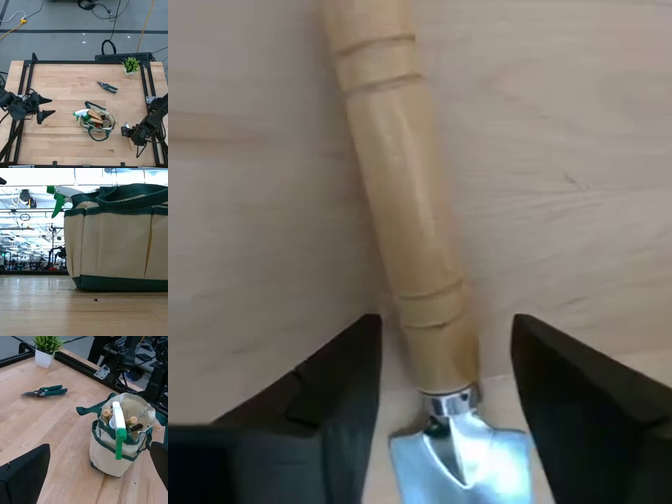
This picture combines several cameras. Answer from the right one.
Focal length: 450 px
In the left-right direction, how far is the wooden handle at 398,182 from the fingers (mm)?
Left 11 millimeters.

